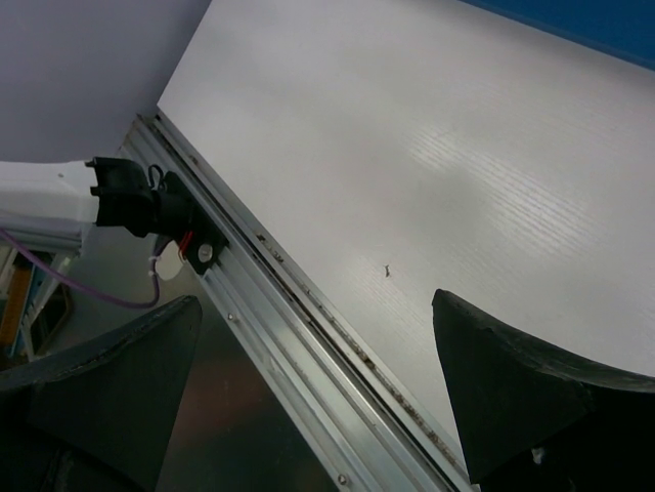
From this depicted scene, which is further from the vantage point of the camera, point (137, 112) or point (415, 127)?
point (137, 112)

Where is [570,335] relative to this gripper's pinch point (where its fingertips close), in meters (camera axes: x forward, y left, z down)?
(0.166, -0.195, 0.049)

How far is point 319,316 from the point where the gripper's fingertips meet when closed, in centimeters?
31.1

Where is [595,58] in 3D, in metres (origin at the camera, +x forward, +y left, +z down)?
(0.336, -0.224, -0.160)

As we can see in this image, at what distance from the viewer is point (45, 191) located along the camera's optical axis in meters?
0.444

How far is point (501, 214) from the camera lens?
359 mm

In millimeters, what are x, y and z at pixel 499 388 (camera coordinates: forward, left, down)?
(90, -38, 31)

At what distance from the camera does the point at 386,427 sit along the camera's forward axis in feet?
1.281

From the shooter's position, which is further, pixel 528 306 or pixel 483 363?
pixel 528 306

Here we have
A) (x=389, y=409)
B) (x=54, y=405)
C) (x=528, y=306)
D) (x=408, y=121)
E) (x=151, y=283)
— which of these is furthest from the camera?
(x=151, y=283)

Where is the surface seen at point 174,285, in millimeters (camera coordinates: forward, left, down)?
(614, 236, 55)

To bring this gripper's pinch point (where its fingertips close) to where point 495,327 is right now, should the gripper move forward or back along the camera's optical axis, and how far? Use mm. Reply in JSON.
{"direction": "back", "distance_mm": 47}

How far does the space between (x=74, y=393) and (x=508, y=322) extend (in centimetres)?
33.6

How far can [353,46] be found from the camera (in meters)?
0.484

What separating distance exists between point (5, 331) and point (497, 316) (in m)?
2.288

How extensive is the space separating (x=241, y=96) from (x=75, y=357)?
0.563 m

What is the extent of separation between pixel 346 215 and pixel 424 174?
0.097 meters

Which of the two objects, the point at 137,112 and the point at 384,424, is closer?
the point at 384,424

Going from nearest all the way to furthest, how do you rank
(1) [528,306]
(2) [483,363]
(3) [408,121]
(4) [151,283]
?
1. (2) [483,363]
2. (1) [528,306]
3. (3) [408,121]
4. (4) [151,283]

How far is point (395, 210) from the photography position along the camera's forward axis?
0.420 meters

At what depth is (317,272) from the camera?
46.4cm

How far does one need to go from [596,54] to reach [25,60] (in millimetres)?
755

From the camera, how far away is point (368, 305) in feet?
1.379

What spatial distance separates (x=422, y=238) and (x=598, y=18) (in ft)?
0.766

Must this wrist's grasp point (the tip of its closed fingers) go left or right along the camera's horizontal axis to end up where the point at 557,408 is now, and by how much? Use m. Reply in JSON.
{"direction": "right", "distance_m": 0.044}

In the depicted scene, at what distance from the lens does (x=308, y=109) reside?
1.672 feet

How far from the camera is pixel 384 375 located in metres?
0.400
